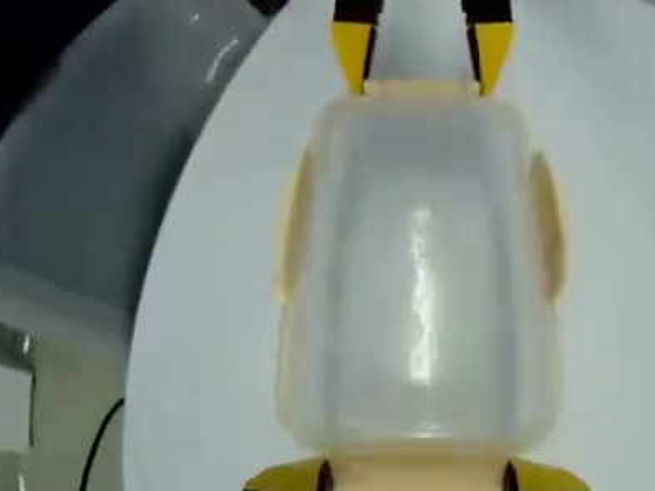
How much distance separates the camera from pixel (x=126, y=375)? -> 22.9 cm
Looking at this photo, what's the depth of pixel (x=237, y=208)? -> 26.1 cm
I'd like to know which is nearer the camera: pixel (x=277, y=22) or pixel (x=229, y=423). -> pixel (x=229, y=423)
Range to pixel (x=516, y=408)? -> 14.7 cm
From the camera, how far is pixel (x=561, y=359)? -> 15.8 cm
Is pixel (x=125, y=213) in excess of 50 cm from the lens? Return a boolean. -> false
